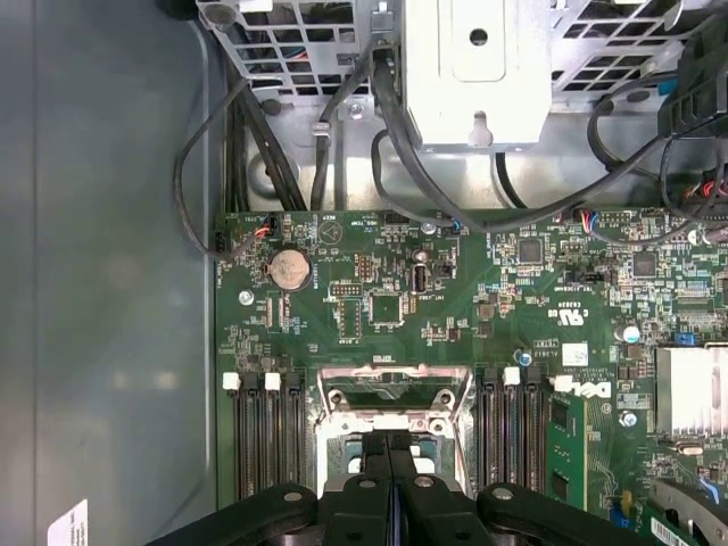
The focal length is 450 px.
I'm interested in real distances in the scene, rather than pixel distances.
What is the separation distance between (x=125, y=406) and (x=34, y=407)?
0.045m

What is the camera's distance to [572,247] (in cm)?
22.9

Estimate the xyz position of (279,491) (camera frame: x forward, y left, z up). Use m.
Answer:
(0.107, 0.020, -0.051)

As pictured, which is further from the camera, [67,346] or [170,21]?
[170,21]

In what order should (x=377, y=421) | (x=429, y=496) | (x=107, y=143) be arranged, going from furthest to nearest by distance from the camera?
(x=377, y=421) → (x=107, y=143) → (x=429, y=496)

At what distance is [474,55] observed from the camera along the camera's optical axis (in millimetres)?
150

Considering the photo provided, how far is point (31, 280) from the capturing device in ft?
0.351

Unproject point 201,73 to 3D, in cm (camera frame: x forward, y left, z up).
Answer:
(22.4, 8.0, 10.2)

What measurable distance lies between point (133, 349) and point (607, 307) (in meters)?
0.218

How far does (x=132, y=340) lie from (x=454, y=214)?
0.446ft

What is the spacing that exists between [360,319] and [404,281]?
30 mm

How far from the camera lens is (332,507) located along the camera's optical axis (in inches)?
4.12

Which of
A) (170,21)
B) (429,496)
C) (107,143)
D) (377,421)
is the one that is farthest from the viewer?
(377,421)

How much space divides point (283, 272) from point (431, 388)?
9.6 centimetres

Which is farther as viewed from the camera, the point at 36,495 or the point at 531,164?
the point at 531,164

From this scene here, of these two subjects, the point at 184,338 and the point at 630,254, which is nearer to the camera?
the point at 184,338

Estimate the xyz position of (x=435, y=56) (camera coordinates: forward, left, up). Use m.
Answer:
(0.150, -0.025, 0.074)

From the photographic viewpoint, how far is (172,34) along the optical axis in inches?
7.52

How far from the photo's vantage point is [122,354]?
15.1 centimetres

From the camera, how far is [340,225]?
23.3cm

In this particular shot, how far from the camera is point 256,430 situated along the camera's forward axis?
23.0cm

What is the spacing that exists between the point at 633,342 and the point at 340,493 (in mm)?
187

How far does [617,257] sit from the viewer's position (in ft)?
0.749
